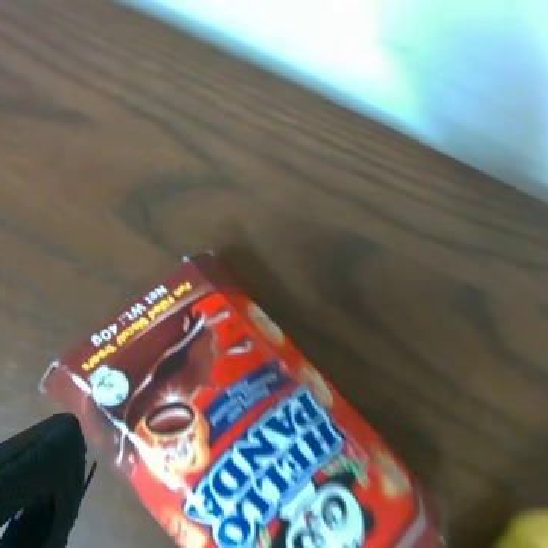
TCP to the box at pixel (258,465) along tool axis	5.4 cm
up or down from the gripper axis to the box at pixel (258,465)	down
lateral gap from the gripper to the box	left 2.0 cm
